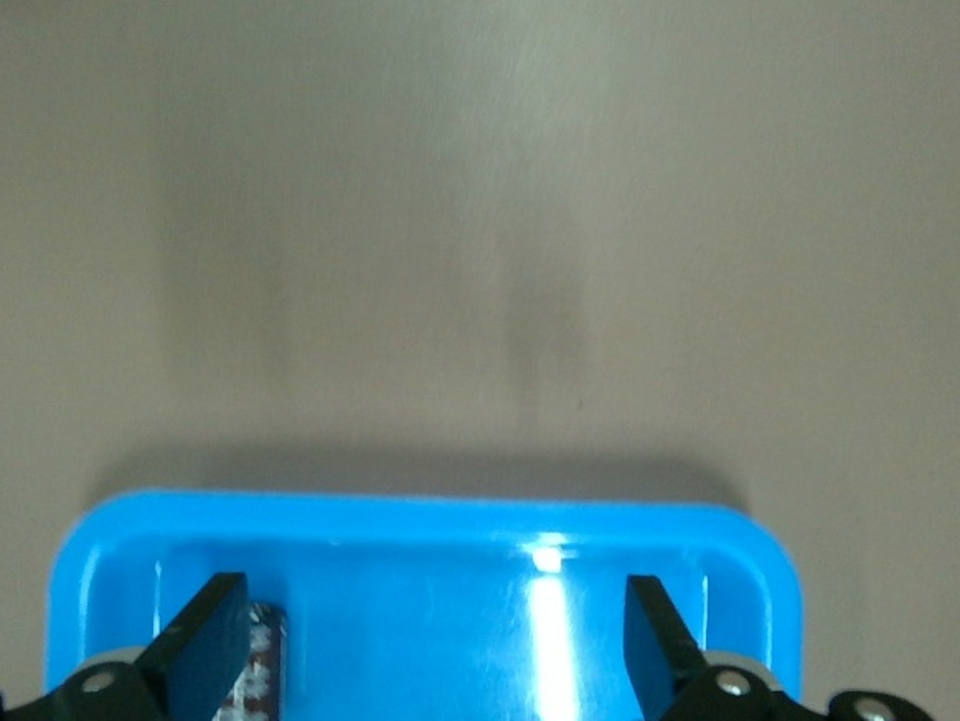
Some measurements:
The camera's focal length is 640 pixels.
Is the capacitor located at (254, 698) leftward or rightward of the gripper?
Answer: Left.
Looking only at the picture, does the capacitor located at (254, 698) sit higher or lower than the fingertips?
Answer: In the picture, the capacitor located at (254, 698) appears lower than the fingertips.
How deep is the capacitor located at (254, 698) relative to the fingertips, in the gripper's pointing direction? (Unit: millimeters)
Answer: The capacitor located at (254, 698) is 50 mm ahead.
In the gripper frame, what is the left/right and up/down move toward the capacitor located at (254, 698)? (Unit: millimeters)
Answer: It's 66 mm to the left and 56 mm down.
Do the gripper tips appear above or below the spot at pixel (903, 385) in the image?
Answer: In the image, the gripper tips are below the spot at pixel (903, 385).
